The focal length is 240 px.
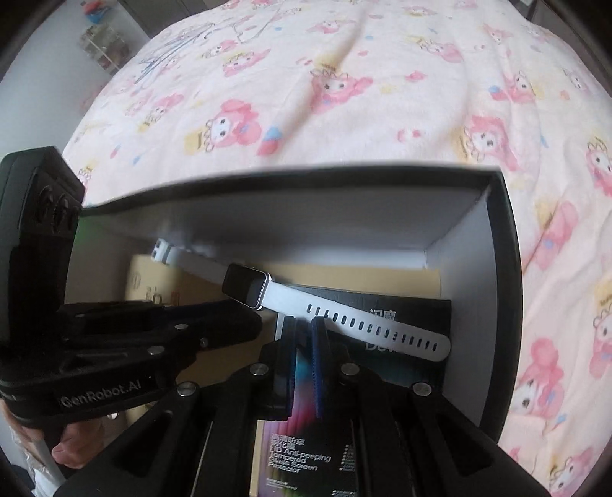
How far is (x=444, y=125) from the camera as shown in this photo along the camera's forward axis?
0.163 m

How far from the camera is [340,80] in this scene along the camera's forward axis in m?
0.203

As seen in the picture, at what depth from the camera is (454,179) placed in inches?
2.80

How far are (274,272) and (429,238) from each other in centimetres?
9.9

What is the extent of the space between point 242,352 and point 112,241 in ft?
0.530

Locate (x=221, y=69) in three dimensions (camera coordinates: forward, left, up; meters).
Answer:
(0.266, 0.131, 0.302)

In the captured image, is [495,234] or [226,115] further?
[226,115]

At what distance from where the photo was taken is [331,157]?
179 mm

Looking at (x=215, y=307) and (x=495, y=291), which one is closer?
(x=495, y=291)

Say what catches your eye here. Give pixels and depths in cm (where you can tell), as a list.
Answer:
- colourful screen-protector pack [298,459]: 10.5 cm
- tan packet [161,291]: 17.2 cm
- white-strapped smartwatch [245,285]: 13.9 cm
- black carton [413,310]: 11.7 cm
- black box [509,306]
- pink cartoon-print blanket [344,96]: 19.6 cm

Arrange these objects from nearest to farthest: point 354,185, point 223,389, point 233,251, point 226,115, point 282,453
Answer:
1. point 223,389
2. point 354,185
3. point 282,453
4. point 233,251
5. point 226,115

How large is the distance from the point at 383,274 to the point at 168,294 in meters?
0.163

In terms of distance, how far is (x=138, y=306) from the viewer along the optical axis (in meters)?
0.102

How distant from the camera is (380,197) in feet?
0.292

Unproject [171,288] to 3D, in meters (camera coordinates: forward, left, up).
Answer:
(0.170, 0.107, -0.023)

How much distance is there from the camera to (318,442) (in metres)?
0.106

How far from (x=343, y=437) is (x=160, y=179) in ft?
0.992

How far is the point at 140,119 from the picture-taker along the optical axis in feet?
0.971
